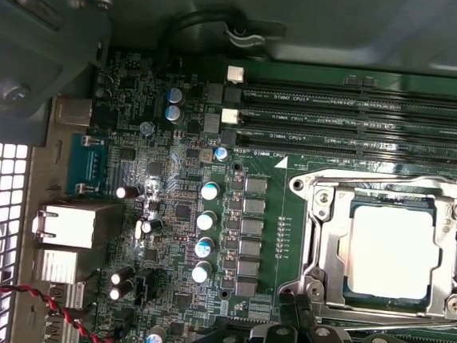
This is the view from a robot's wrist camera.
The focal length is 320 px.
To fit around the cpu, the fingers should spread 4 centimeters.
The estimated depth of the cpu from the camera is 15 centimeters.
